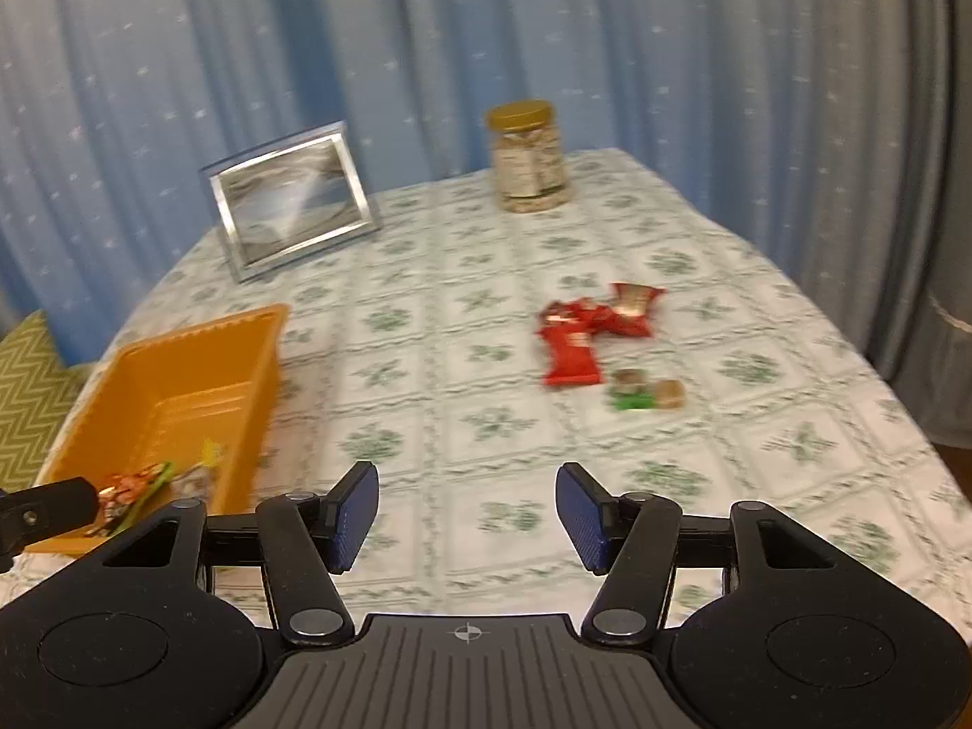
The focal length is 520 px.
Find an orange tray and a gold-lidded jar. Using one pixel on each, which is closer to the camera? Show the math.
Orange tray: pixel (144, 369), depth ≈ 47.6 cm
Gold-lidded jar: pixel (529, 156), depth ≈ 64.2 cm
Comparison: 47.6 < 64.2
Closer to the camera: orange tray
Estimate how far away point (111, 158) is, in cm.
83.5
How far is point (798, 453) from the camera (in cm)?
29.2
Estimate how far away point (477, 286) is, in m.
0.548
